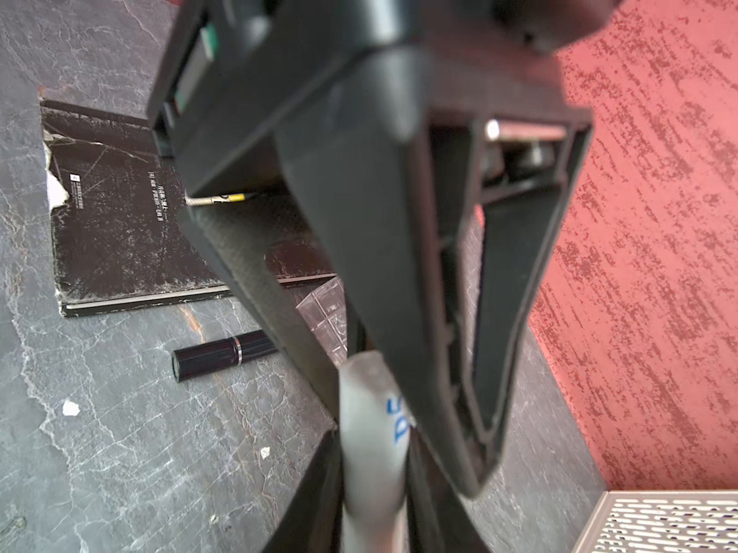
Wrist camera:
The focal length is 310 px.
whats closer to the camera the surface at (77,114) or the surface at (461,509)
surface at (461,509)
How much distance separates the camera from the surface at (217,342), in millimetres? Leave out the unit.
220
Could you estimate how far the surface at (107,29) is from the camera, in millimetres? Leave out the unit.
291
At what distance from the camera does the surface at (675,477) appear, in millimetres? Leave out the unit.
448
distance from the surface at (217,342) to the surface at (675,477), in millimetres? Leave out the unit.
635
